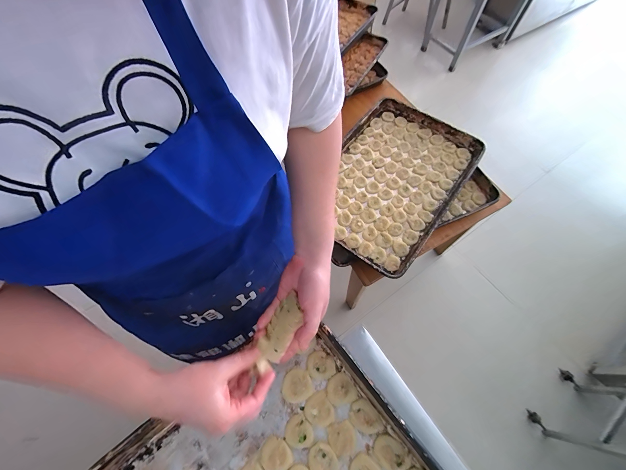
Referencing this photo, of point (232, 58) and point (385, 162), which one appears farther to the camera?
point (385, 162)

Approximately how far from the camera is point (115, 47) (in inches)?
5.67

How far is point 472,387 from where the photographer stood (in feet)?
4.331

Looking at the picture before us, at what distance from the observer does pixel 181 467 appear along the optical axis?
39.0 cm

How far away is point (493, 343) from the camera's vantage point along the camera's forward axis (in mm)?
1353

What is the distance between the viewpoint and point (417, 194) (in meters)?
0.878

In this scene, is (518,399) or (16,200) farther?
(518,399)

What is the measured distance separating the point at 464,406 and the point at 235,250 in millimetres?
1534

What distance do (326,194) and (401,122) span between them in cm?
80.8

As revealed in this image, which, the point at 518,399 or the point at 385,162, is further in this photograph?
the point at 518,399

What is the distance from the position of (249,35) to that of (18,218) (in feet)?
0.589

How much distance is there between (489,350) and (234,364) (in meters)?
1.476

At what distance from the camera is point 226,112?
0.582 feet

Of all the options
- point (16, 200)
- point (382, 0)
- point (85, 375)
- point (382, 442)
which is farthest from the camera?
point (382, 0)

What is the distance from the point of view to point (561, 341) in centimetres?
127.4

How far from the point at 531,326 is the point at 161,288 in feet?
5.244

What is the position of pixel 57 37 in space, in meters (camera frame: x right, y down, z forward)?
(-0.122, -0.094, 0.129)

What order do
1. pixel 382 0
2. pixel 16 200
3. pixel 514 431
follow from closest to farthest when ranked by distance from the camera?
1. pixel 16 200
2. pixel 514 431
3. pixel 382 0

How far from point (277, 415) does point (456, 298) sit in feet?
4.367

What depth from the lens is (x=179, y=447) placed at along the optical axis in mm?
399

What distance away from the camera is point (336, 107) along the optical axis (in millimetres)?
360

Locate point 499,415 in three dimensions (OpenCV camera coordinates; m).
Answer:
(0.836, 0.806, 1.210)

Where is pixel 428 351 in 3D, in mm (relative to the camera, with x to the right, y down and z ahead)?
(635, 637, 1482)
